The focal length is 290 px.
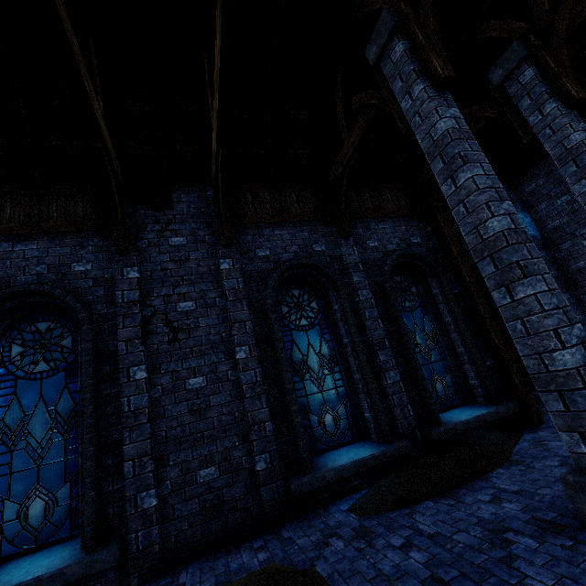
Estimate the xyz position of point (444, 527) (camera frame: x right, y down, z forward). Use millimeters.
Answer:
(1877, 2909, 3629)

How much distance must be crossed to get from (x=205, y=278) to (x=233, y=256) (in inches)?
30.5

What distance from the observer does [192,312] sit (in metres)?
5.82

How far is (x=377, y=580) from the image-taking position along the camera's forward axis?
9.90ft

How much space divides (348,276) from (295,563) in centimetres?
534

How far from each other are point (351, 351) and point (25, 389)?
236 inches

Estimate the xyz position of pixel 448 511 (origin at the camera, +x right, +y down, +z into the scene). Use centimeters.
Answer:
(211, 297, 399)

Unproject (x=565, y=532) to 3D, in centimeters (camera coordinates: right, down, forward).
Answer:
(280, 246, 301)

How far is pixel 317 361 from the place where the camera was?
6566 millimetres

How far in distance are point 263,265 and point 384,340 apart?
3.23m

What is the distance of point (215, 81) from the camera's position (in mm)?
4727

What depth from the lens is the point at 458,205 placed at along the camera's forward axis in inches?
155

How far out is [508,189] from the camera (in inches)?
411

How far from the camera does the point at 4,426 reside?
15.5 ft

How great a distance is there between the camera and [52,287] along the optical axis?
16.7ft

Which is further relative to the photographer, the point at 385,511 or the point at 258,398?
the point at 258,398

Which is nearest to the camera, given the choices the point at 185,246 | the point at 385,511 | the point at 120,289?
the point at 385,511

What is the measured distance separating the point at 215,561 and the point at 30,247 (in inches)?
243

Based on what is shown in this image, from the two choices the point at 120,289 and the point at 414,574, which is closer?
the point at 414,574

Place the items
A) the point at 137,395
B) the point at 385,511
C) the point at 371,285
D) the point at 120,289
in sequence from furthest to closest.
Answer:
the point at 371,285
the point at 120,289
the point at 137,395
the point at 385,511

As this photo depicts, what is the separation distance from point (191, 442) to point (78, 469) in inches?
71.6

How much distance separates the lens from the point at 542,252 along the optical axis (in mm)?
9625

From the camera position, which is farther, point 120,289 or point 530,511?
point 120,289
